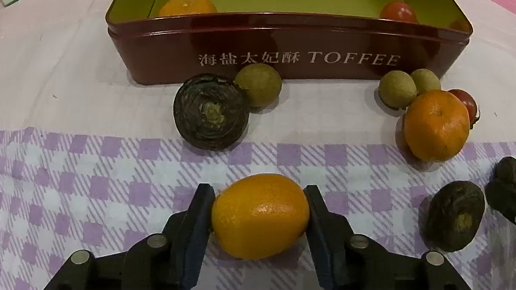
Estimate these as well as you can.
To fit around the small oval orange fruit at (x=260, y=216), the fingers should spread four centimetres.
Checking the dark fruit at (x=211, y=111) against the tomato at (x=399, y=11), the one with less depth is the dark fruit.
Given the red TOFFEE tin at (x=290, y=37) and the small oval orange fruit at (x=260, y=216), the farther one from the lens is the red TOFFEE tin.
